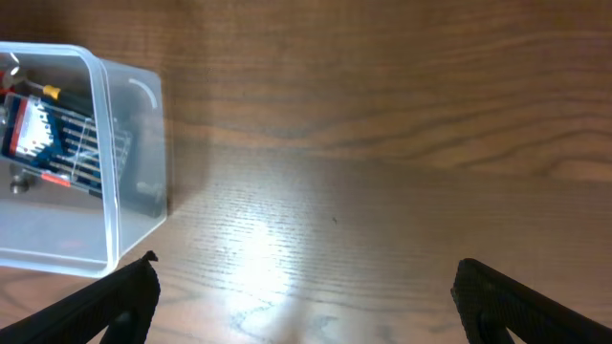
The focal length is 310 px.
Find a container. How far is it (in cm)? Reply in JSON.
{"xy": [83, 146], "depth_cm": 32.4}
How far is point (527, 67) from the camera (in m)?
0.26
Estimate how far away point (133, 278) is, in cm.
8.3
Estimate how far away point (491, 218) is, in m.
0.29
